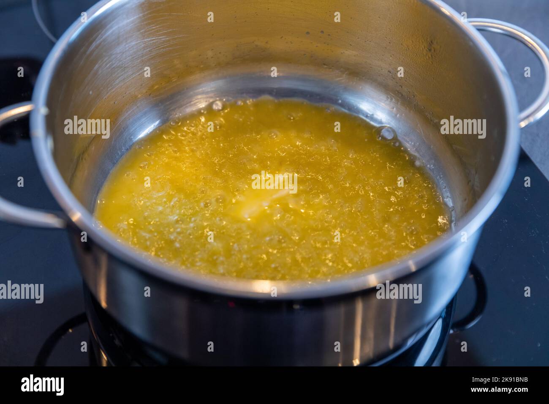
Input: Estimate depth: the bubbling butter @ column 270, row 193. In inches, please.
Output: roughly 18.3 in
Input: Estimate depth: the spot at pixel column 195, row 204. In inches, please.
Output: roughly 18.1 in
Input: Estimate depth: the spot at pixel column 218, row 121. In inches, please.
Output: roughly 20.3 in
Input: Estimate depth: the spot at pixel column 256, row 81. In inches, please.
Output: roughly 21.3 in
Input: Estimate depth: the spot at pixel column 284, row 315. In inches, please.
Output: roughly 13.7 in
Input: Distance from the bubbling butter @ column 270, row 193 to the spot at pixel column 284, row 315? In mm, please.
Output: roughly 125 mm
